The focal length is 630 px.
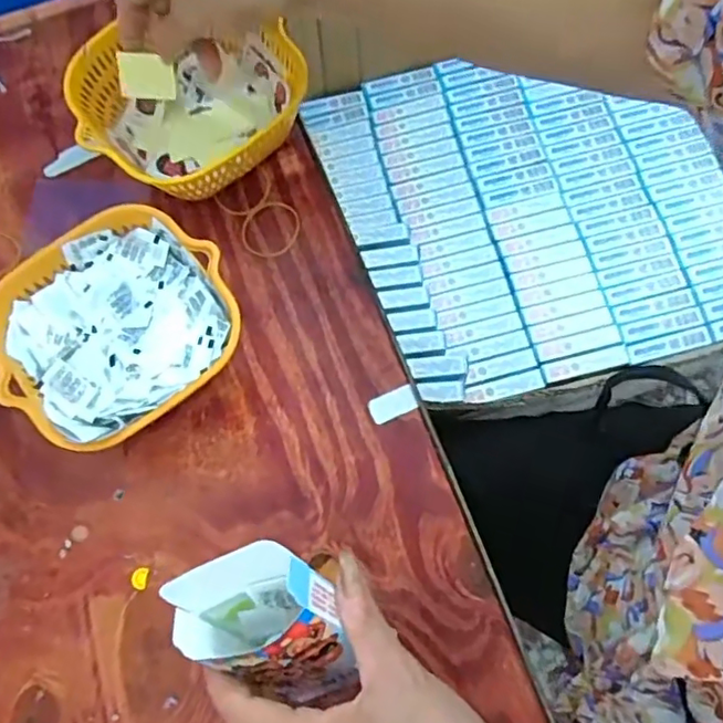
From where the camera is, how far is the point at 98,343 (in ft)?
1.30

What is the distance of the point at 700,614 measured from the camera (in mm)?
253

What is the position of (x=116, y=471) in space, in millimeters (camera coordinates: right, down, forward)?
(-161, 73, 416)

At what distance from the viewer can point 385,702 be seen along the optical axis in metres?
0.28

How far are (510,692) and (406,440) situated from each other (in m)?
0.16

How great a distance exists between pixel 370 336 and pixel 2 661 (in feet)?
1.00

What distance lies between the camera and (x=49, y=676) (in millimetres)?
383

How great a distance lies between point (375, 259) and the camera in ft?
2.08

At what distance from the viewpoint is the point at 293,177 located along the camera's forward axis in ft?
1.56

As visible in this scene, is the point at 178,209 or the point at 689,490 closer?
the point at 689,490

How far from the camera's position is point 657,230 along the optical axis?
70.7cm

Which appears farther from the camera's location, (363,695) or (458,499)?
(458,499)

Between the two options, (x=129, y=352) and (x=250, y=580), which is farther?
(x=129, y=352)

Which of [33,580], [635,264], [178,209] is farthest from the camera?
[635,264]

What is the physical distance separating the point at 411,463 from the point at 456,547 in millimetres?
59

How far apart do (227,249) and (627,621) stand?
1.191 feet

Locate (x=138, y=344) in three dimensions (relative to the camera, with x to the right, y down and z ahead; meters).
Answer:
(-0.138, -0.011, 0.392)

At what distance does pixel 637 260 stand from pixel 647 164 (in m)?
0.12

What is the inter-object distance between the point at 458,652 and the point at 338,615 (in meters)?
0.12

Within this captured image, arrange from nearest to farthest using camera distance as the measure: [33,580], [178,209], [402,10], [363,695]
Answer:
[363,695], [402,10], [33,580], [178,209]

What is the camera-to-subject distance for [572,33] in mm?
330

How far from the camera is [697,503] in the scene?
29.9cm

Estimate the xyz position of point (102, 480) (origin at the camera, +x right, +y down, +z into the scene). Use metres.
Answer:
(-0.170, 0.078, 0.414)
